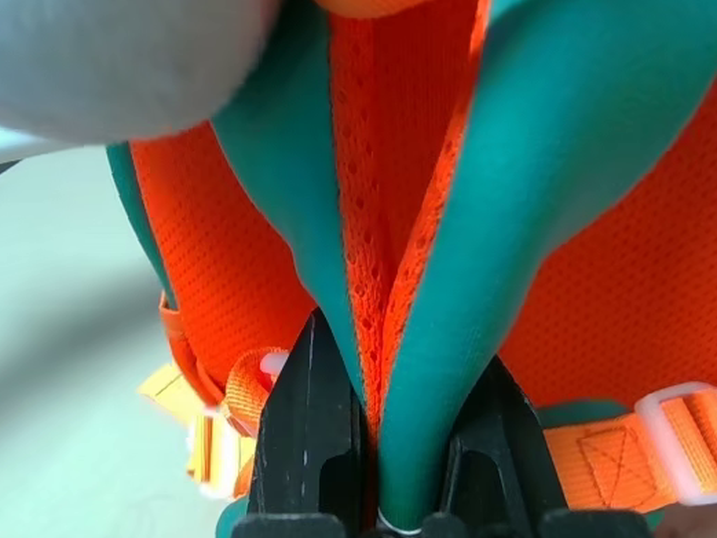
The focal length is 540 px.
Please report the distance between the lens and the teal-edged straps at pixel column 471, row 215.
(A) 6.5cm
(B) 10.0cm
A
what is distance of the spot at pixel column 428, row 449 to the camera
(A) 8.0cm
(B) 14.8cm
A
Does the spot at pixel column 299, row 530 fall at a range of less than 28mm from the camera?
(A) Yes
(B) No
B
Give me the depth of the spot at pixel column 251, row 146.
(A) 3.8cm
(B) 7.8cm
B
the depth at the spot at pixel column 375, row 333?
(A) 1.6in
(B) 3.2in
B
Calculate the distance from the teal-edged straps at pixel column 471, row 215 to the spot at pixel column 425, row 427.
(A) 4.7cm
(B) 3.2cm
B
